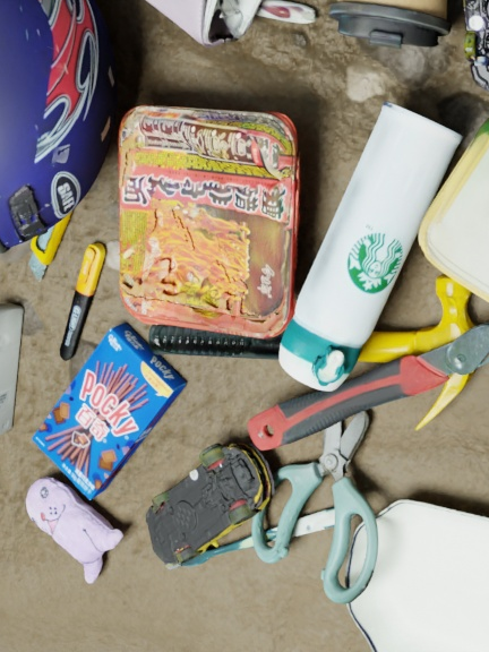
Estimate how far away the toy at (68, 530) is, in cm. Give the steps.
Edges: (27, 491), (103, 557)
Actual span across the view ~ 9.8 cm
Span in the image = sqrt((103 - 27)**2 + (557 - 491)**2) = 101 px
Focal length ~ 1040 px
Distance from the camera = focal length * actual span / span in the image = 1040 * 9.8 / 101 = 100.9 cm
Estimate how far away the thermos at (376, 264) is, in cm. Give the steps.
Edges: (424, 116), (302, 384)
Actual span across the view ~ 22.9 cm
Span in the image = sqrt((424 - 302)**2 + (384 - 116)**2) = 294 px
Distance from the camera = focal length * actual span / span in the image = 1040 * 22.9 / 294 = 81.0 cm
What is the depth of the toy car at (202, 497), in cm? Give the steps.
Edges: (152, 545), (265, 459)
Actual span across the view ~ 12.9 cm
Span in the image = sqrt((265 - 152)**2 + (545 - 459)**2) = 142 px
Distance from the camera = focal length * actual span / span in the image = 1040 * 12.9 / 142 = 94.5 cm
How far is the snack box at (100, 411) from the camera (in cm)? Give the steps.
Edges: (155, 353), (62, 473)
Actual span across the view ~ 14.3 cm
Span in the image = sqrt((155 - 62)**2 + (473 - 353)**2) = 152 px
Distance from the camera = focal length * actual span / span in the image = 1040 * 14.3 / 152 = 97.8 cm
